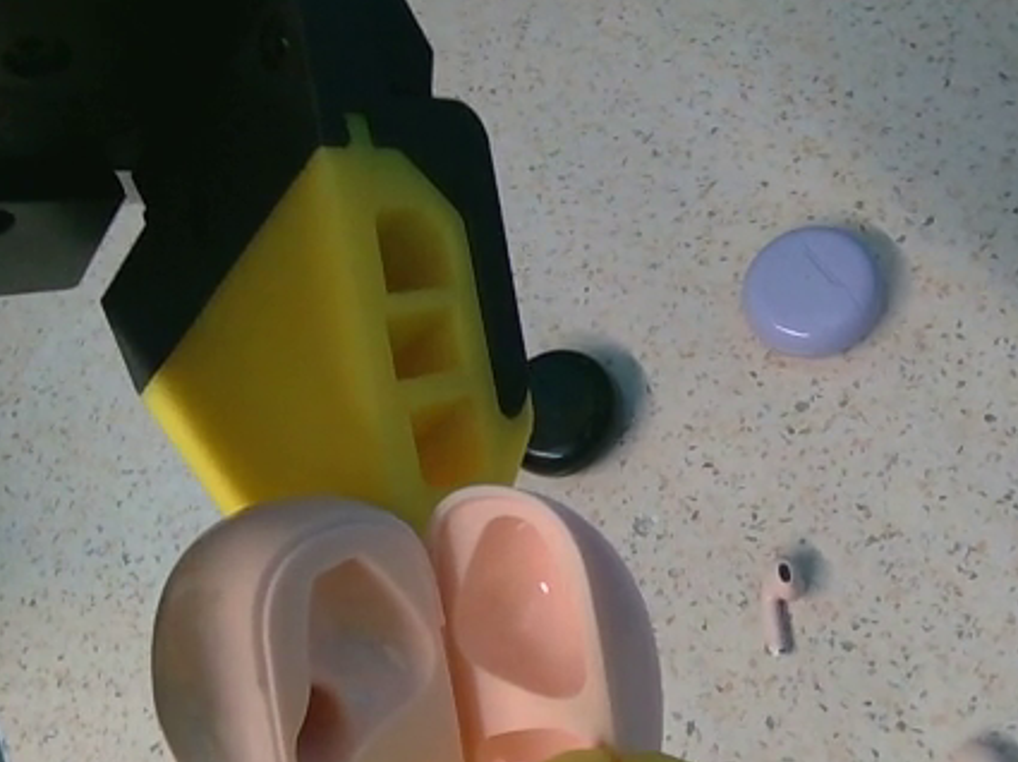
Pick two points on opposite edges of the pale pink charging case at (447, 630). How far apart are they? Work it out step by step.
True size ≈ 4.8 cm
Opposite edges: (169, 744), (619, 560)
Size in pixels = √((619 - 169)² + (744 - 560)²) = 486 px
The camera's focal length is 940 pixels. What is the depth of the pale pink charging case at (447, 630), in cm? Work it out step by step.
Depth = focal length × true size / size in pixels = 940 × 4.8 / 486 = 9.3 cm
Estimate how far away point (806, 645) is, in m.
0.31
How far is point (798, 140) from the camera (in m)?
0.37
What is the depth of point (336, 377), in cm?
10.6
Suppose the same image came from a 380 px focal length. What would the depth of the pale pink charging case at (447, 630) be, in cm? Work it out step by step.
Depth = focal length × true size / size in pixels = 380 × 4.8 / 486 = 3.8 cm
